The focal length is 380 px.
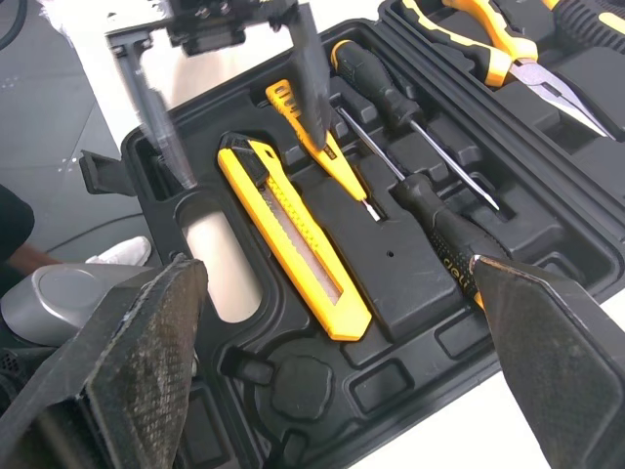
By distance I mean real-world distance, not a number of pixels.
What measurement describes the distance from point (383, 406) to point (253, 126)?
0.177 m

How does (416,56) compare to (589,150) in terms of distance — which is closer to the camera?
(589,150)

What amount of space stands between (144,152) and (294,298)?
14.0 centimetres

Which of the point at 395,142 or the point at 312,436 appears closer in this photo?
the point at 312,436

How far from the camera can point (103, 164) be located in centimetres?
21.8

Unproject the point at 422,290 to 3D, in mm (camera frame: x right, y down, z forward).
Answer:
(51, 25, 180)

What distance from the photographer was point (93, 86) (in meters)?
0.318

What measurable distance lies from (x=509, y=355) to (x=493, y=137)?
0.152m

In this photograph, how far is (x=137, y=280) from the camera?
0.078 m

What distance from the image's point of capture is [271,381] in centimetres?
17.5

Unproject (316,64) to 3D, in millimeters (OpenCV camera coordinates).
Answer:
(2, -93, 208)

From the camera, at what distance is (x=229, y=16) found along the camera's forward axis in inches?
7.61

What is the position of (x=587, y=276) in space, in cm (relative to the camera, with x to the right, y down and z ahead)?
(12.8, 1.8, 17.8)

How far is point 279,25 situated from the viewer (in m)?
0.216

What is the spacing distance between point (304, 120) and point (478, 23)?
0.140 m

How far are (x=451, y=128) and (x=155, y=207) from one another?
6.84 inches

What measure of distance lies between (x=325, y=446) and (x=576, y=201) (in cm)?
16.0

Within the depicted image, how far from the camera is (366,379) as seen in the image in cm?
17.3

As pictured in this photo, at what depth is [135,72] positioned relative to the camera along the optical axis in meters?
0.179

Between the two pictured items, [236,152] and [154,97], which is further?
[236,152]

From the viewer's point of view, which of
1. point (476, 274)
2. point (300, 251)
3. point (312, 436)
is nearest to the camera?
point (476, 274)

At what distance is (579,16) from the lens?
23.6cm

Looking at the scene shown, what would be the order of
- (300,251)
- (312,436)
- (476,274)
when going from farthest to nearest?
(300,251) → (312,436) → (476,274)
